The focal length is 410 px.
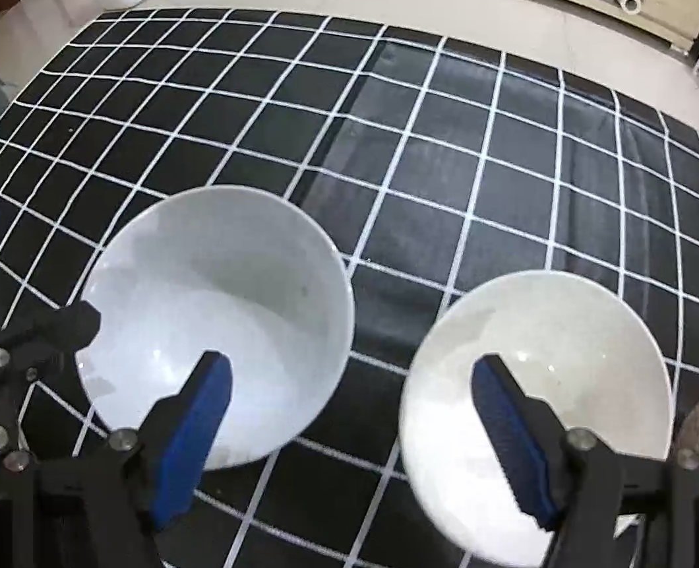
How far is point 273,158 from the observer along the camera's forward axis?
23.5 centimetres

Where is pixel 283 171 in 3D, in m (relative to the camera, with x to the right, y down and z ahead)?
(-0.040, -0.066, 0.231)

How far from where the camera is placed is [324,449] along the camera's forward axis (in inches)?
6.84

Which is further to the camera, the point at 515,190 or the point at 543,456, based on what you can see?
the point at 515,190

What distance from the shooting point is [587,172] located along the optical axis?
227mm

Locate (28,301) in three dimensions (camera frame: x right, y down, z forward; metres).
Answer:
(-0.211, 0.017, 0.203)

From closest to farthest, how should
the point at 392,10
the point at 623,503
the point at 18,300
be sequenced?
the point at 623,503, the point at 18,300, the point at 392,10

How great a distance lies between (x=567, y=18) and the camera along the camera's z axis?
38.80 inches

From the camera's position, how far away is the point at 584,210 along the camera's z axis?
21.6cm

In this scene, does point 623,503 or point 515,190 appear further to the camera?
point 515,190

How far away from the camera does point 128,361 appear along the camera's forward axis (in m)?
0.156

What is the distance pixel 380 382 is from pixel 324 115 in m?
0.172

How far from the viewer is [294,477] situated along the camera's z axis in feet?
0.555

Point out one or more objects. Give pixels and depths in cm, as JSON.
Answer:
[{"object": "cream bowl", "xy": [600, 375], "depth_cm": 15.0}, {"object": "large white bowl", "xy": [218, 318], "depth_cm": 18.5}]

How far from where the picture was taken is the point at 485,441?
168 mm

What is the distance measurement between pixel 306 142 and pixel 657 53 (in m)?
1.513

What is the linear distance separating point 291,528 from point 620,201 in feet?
0.885

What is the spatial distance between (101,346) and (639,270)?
28.9cm
